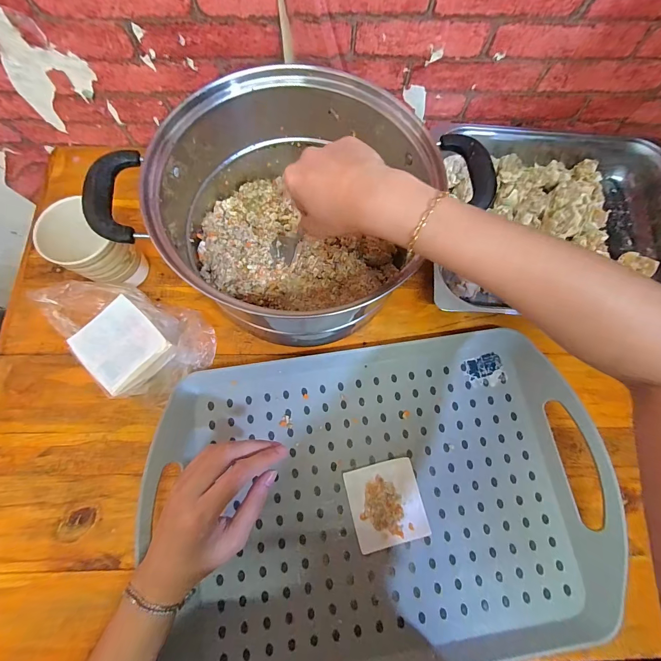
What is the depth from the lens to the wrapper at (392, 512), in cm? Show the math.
Edge pixels: (374, 463), (397, 545)
Actual span across the line of sight ≈ 8.8 cm
Span in the image = sqrt((397 - 374)^2 + (545 - 463)^2) = 85 px
Focal length ≈ 330 px
Depth = focal length * actual span / span in the image = 330 * 8.8 / 85 = 34.2 cm
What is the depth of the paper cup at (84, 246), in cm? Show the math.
Edge pixels: (49, 205), (138, 286)
Actual span across the line of sight ≈ 13.2 cm
Span in the image = sqrt((138 - 49)^2 + (286 - 205)^2) = 120 px
Depth = focal length * actual span / span in the image = 330 * 13.2 / 120 = 36.3 cm
